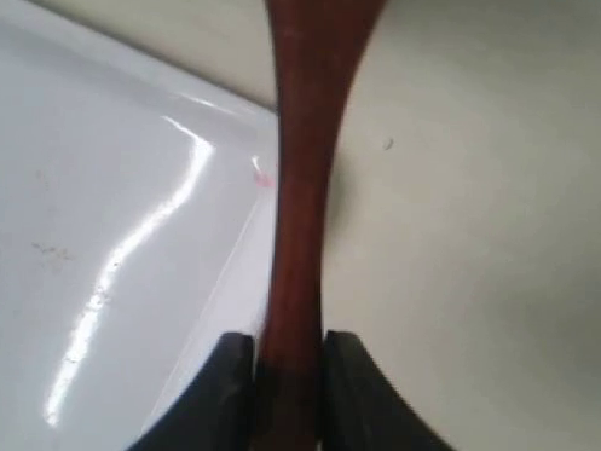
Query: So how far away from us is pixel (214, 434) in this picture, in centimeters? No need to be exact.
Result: Depth: 8 centimeters.
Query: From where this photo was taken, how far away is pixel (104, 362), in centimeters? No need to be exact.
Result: About 22 centimeters.
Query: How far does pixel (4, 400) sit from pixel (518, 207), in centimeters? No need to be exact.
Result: Roughly 20 centimeters in a straight line.
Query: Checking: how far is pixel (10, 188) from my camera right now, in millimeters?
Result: The camera is 189 millimeters from pixel (10, 188).
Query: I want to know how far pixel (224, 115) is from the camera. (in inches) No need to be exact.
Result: I'd estimate 7 inches.
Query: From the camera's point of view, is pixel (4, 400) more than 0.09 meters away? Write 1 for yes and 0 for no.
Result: 1
